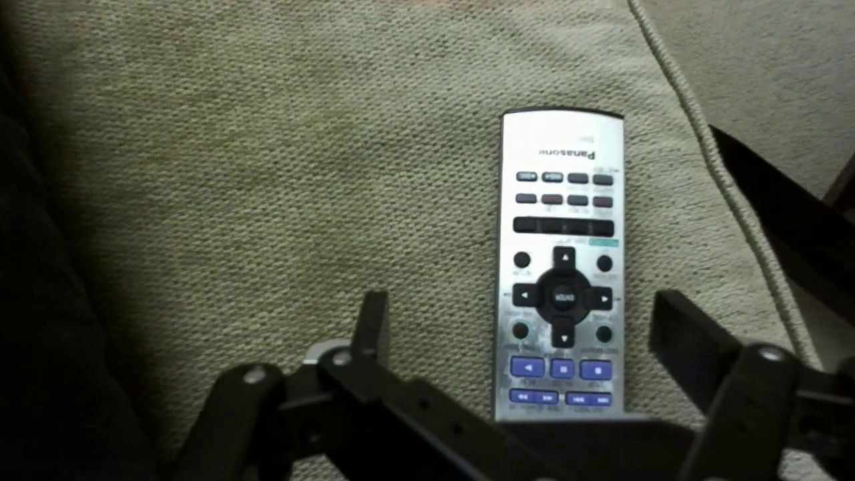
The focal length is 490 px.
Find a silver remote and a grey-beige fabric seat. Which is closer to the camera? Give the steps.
Silver remote: pixel (559, 286), depth ≈ 18.8 cm
Grey-beige fabric seat: pixel (271, 127), depth ≈ 22.0 cm
Compare the depths: 18.8 < 22.0
Closer: silver remote
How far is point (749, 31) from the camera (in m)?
0.75
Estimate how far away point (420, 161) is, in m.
0.22
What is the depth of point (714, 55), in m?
0.74
